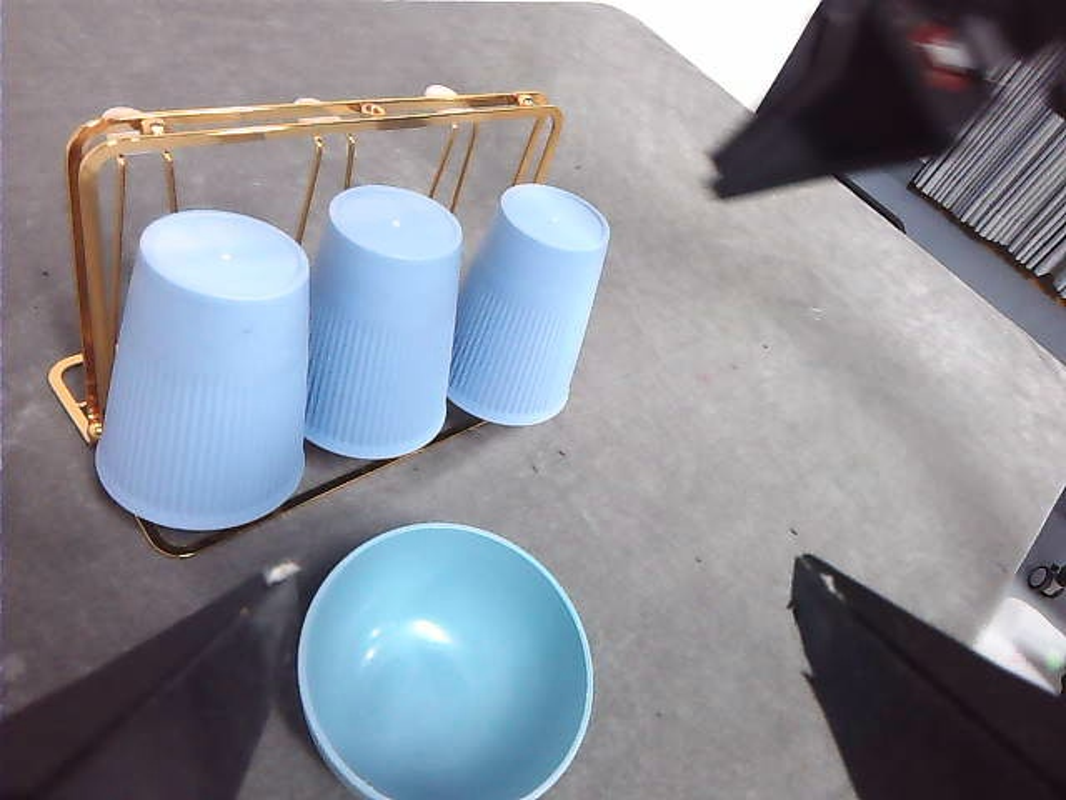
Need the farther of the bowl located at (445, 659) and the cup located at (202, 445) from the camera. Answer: It would be the bowl.
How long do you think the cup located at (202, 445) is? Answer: Maybe 0.129 metres.
